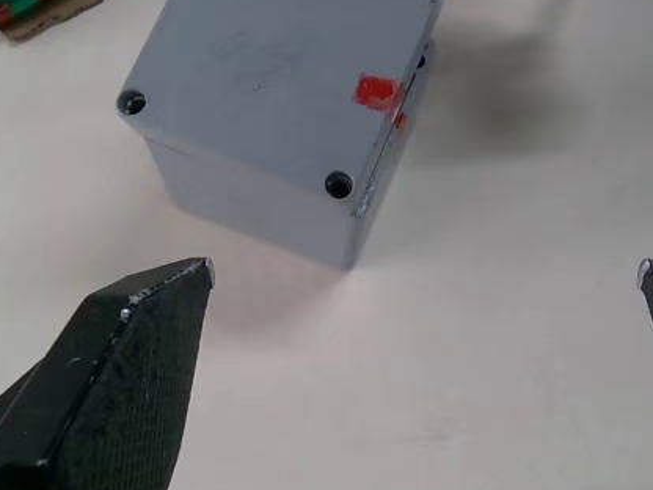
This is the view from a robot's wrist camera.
Please estimate how far the surface at <350, 329> lies from the surface at <462, 237>. (in millimetres) 54 millimeters
Work out how far the surface at <462, 237> is from the camera's viewpoint. (in millimetres) 223 millimeters
What distance is the surface at <350, 329> from the camera at, in millimetres? 208 millimeters
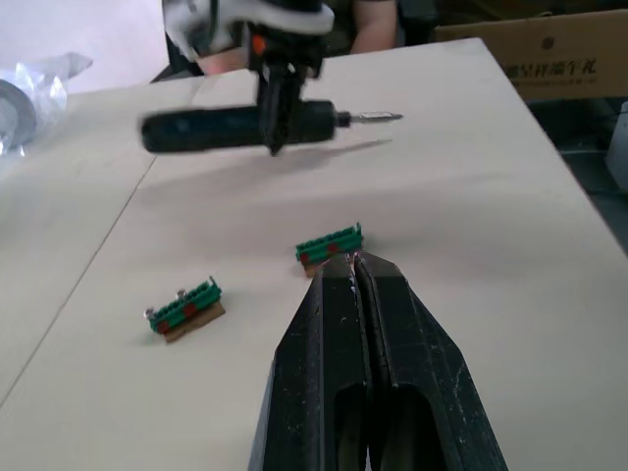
Please estimate how far the surface at <239, 327> lies from the surface at <358, 351>. (in millimetres) 202 millimeters
Work out how far the surface at <297, 339> is from the camera's viewpoint. (in millimetres) 66 millimeters
What distance is the surface at <239, 327> from the camera at, in millimetres? 252 millimeters
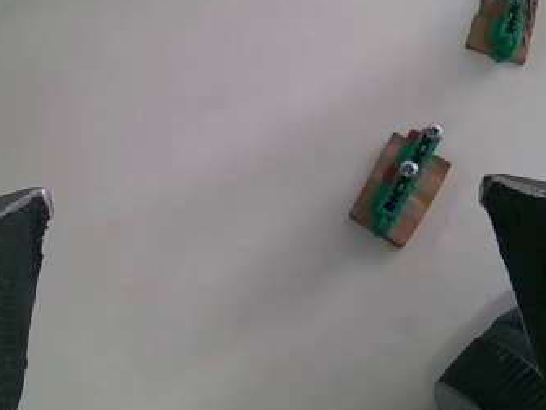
Please estimate how far the surface at <371, 324> lies from the surface at <454, 147>. (in millimetres) 83 millimeters
Work out how far the surface at <486, 101> is from the camera's viewpoint. (in millimetres) 280 millimeters
What distance is the surface at <135, 170> from the camera at, in millimetres? 270 millimeters
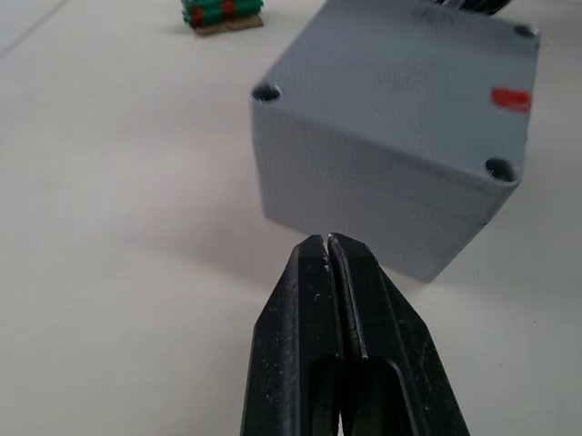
Please estimate how far the surface at <222, 331> lies from the surface at <207, 19>. (in millimetres) 183 millimeters
Work out how far the surface at <222, 331> is from the camera's viewpoint. (in millimetres) 120 millimeters
What distance is the surface at <343, 170> from the camera at, in millimetres? 104 millimeters
